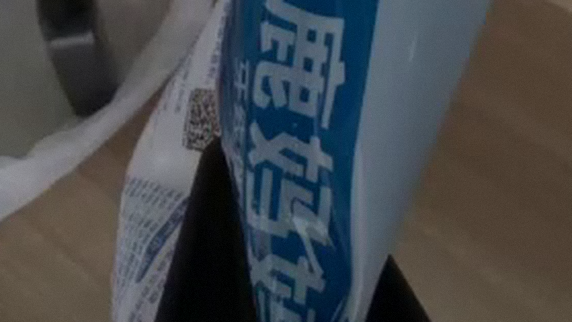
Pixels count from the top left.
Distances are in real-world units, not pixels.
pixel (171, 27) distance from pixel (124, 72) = 5 cm.
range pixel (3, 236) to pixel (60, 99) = 11 cm.
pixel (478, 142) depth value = 51 cm.
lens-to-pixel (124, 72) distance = 47 cm.
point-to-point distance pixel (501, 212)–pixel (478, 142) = 5 cm.
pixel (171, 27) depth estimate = 46 cm.
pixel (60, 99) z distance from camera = 48 cm.
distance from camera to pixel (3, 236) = 44 cm.
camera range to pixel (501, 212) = 49 cm.
